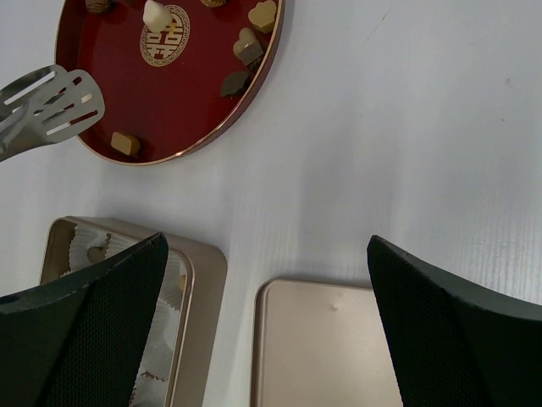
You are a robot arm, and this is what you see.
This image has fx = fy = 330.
Operator: For the red plate seen at [166, 102] to come in line with the fixed gripper, does it have to move right? Format: JSON
Robot: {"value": true}
Operator: The location of the gold emblem seen at [161, 48]: how do I move the red plate seen at [166, 102] there, using the camera's left/right, up/down and forward/back? Use cm. Use signs: + is right and down and forward. Format: JSON
Robot: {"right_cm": -0.9, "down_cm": -6.3, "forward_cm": 0.9}
